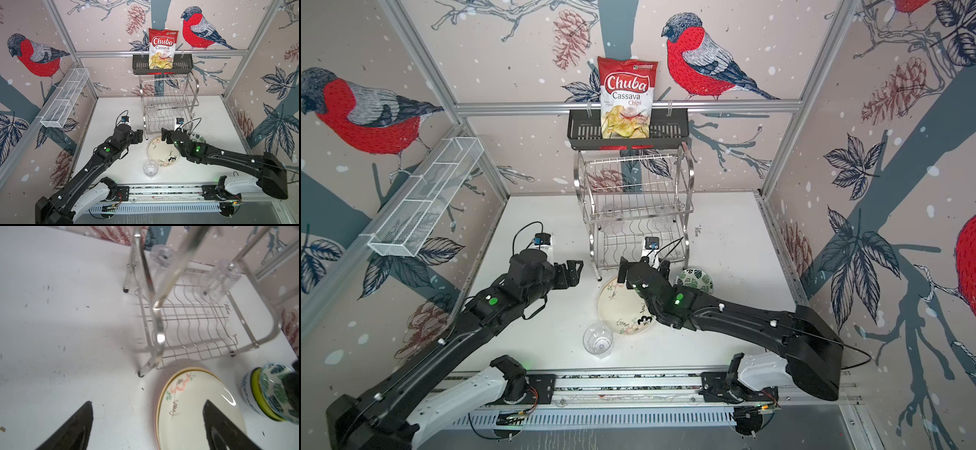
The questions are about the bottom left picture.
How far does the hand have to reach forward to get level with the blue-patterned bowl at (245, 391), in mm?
Roughly 164 millimeters.
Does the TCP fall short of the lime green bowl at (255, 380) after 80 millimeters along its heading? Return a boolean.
true
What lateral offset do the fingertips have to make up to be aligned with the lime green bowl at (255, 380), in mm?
Roughly 265 millimeters right.
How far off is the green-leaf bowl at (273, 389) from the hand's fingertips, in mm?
About 419 millimeters straight-line.
